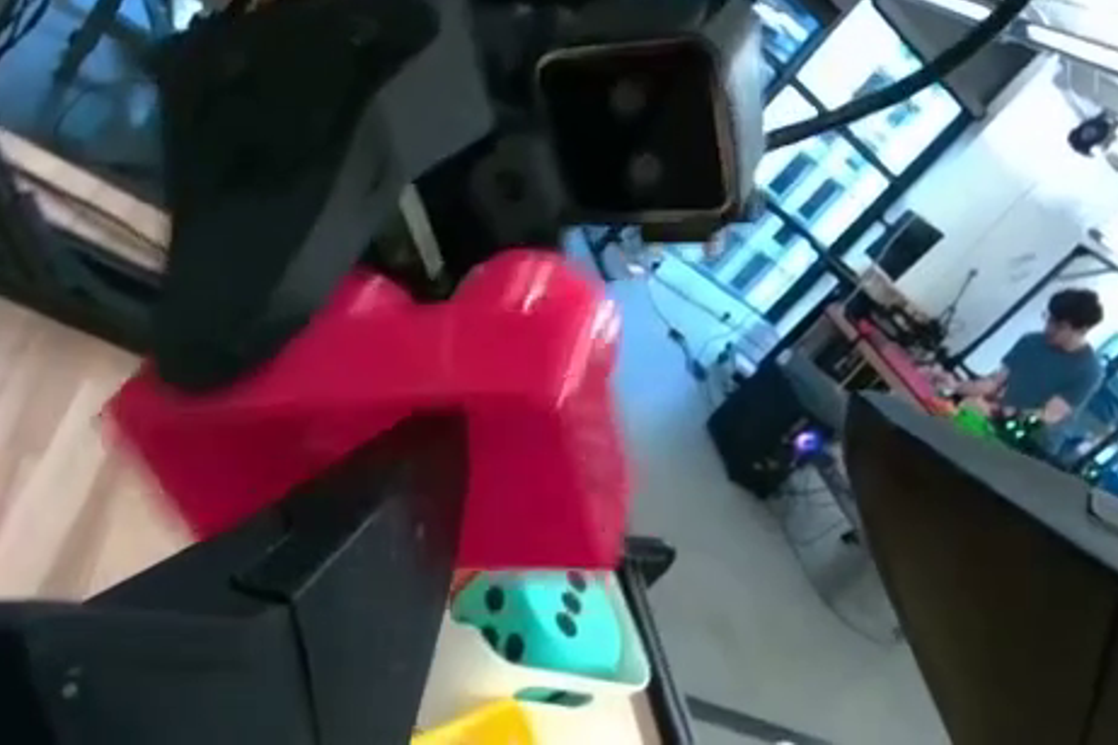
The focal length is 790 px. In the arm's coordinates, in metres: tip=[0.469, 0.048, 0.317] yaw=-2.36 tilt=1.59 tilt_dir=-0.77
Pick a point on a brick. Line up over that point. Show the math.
Brick: pixel (521, 419)
Where the gripper would land: below the picture
Offset right in the picture ≈ -0.023 m
Offset up in the picture ≈ -0.013 m, ignoring height (the point only appears above the landing spot because of the viewpoint)
Picture right, in the arm's axes = (cos(yaw), sin(yaw)) = (cos(-2.36), sin(-2.36)) = (-0.710, -0.704)
Picture up, in the arm's axes = (-sin(yaw), cos(yaw)) = (0.704, -0.710)
Move = offset right × picture right + offset up × picture up = -0.023 × (-0.710, -0.704) + (-0.013) × (0.704, -0.710) = (0.007, 0.025) m
Goal = tip + move = (0.469, 0.048) + (0.007, 0.025) = (0.476, 0.073) m
Distance to move = √(0.007² + 0.025²) = 0.026 m
Lined up already (within 0.02 m)? 0.026 ≥ 0.02, so no
